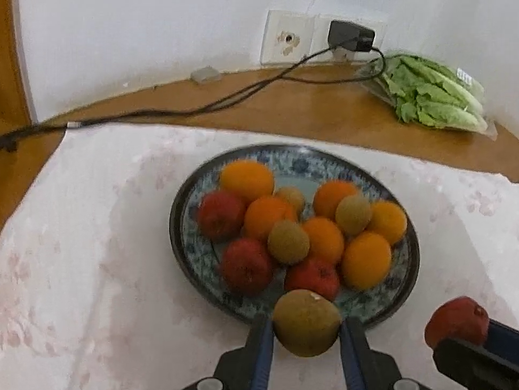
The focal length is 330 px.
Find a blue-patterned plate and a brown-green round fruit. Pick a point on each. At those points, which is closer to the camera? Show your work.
Blue-patterned plate: pixel (297, 165), depth ~ 27.7 cm
Brown-green round fruit: pixel (306, 322), depth ~ 11.7 cm
Comparison: 11.7 < 27.7
Closer to the camera: brown-green round fruit
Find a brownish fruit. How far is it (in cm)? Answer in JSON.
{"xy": [463, 320], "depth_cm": 13.4}
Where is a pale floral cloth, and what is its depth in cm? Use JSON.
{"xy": [87, 313], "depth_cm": 16.2}
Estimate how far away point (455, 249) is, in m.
0.267
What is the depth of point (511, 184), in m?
0.378
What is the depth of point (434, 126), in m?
0.430
